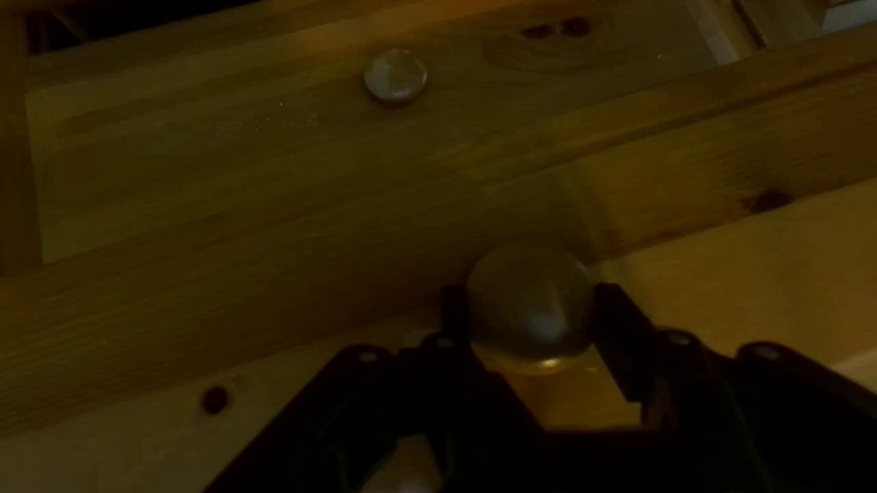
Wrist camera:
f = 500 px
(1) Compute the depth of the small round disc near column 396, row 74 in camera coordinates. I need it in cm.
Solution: Approximately 35.6cm.
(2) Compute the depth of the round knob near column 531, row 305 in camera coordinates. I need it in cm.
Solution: Approximately 16.0cm.
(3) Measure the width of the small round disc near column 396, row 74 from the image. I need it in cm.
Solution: Approximately 4.1cm.
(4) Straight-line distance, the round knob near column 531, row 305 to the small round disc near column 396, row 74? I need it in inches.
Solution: Approximately 9.8in.
